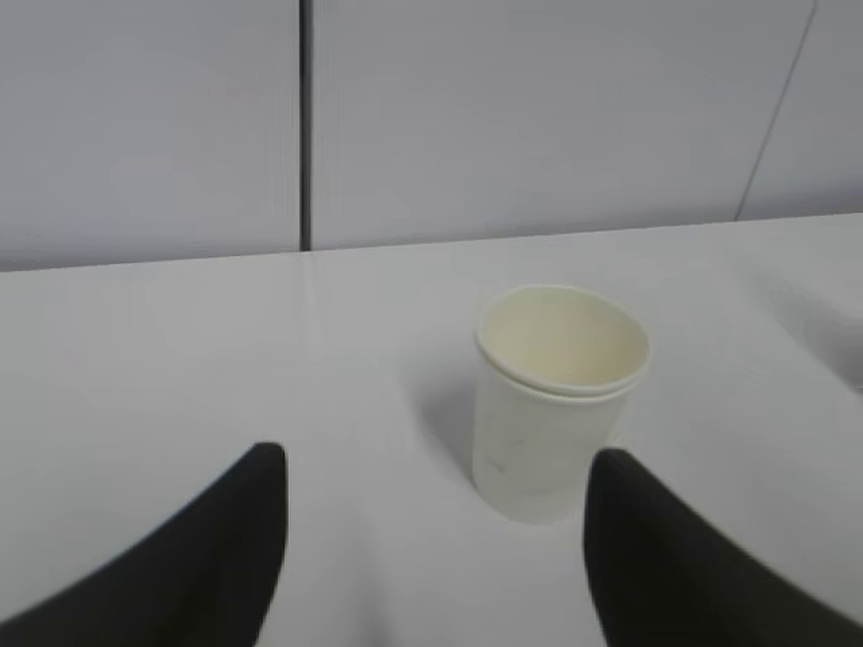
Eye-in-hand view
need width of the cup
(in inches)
2.3 inches

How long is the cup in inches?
4.1 inches

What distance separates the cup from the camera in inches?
11.8 inches

